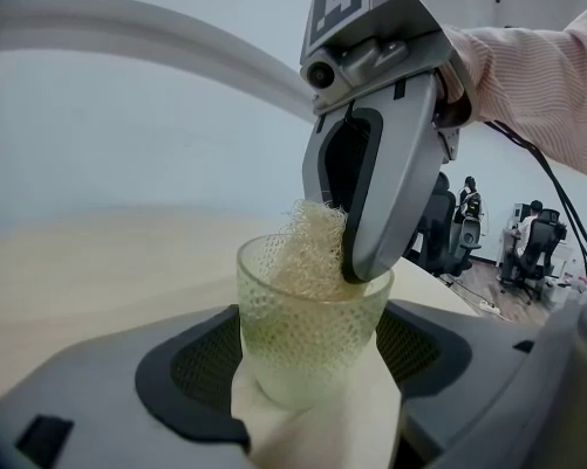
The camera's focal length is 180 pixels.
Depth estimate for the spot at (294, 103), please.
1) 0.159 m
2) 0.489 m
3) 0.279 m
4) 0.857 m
4)
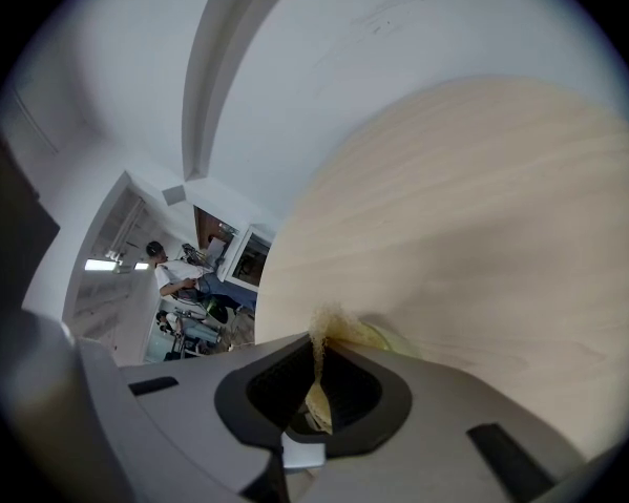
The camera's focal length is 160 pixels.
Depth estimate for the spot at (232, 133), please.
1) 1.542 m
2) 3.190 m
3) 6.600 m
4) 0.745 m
4)
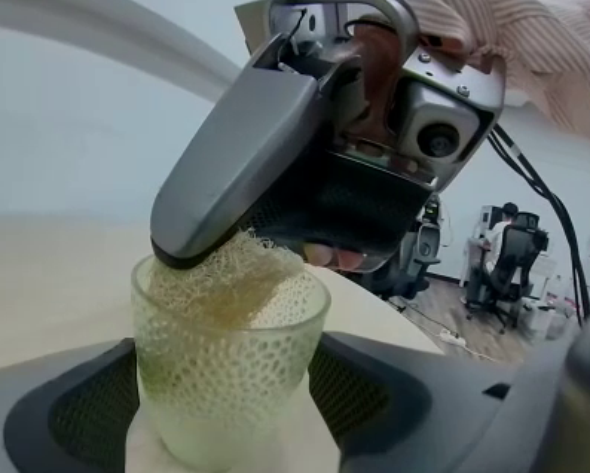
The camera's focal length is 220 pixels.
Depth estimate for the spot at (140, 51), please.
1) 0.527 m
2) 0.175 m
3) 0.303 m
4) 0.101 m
1)
